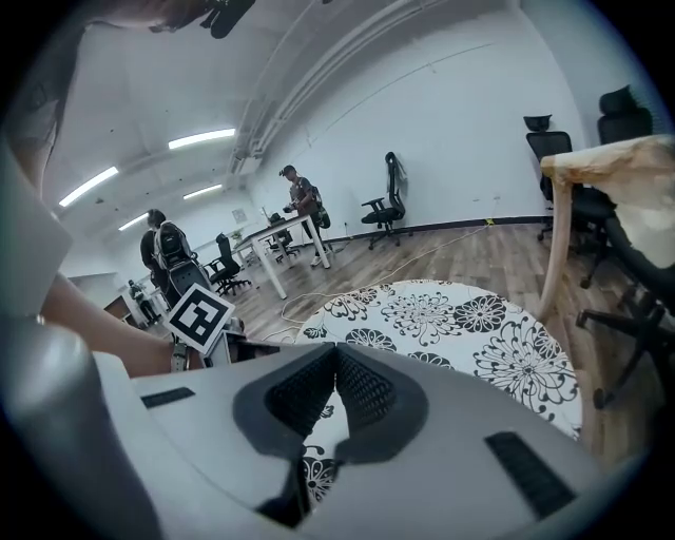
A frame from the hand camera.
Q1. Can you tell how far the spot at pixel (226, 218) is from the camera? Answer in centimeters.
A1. That's 478.3 centimeters.

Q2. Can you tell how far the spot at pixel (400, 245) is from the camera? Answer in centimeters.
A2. Roughly 192.4 centimeters from the viewpoint.

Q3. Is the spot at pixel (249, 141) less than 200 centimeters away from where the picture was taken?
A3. no

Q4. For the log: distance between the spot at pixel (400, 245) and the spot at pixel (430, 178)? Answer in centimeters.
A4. My estimate is 96.1 centimeters.

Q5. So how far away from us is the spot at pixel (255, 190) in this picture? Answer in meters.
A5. Somewhere near 5.123 meters.

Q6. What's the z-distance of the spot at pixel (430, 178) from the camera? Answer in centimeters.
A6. Estimated at 171.3 centimeters.

